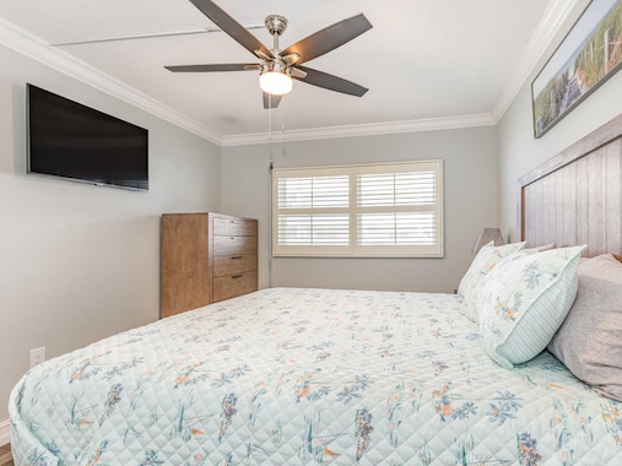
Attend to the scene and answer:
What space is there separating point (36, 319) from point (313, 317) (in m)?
1.91

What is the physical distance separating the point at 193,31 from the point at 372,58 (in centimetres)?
116

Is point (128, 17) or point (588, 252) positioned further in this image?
point (128, 17)

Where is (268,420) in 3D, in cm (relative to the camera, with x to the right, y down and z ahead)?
(-11, 52, 101)

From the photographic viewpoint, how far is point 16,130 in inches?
95.5

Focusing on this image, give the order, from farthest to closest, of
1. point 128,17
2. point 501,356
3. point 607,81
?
point 128,17
point 607,81
point 501,356

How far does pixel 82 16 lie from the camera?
219cm

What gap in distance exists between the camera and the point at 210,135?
4403 millimetres

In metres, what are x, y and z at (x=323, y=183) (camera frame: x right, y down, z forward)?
(0.16, -0.59, 4.27)

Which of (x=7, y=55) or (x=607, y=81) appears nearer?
(x=607, y=81)

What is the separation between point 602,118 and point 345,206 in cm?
283

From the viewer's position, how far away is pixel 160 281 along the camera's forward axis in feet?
12.0

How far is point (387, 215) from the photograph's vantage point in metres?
4.01

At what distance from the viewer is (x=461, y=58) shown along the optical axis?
2.48m

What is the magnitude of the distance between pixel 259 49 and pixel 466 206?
2787mm

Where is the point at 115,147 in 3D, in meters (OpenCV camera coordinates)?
(-1.57, -0.69, 3.09)

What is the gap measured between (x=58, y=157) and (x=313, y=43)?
6.42 ft

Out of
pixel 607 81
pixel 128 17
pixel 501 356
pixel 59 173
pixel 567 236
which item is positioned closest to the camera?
pixel 501 356

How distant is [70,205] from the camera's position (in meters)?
2.77

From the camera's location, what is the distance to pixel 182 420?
1.07m

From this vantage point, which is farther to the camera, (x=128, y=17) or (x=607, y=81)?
(x=128, y=17)

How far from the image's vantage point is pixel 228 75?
287 cm

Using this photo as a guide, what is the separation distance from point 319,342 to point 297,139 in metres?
3.26
